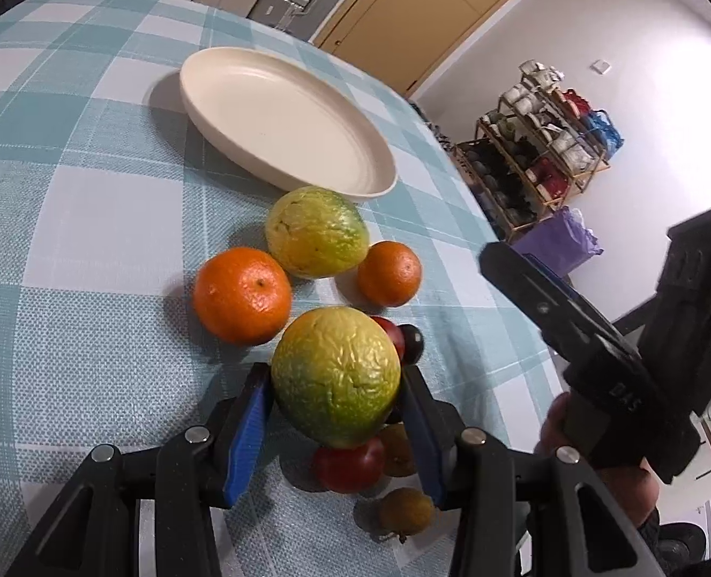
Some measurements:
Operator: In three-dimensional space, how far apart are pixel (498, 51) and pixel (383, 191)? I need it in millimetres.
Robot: It's about 3386mm.
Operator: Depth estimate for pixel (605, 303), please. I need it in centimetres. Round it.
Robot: 169cm or so.
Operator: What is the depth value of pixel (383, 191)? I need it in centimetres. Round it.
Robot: 30cm or so.
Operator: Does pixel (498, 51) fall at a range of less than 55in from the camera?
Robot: no
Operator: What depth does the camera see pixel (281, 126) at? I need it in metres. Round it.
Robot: 0.29m.
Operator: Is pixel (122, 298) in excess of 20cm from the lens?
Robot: no
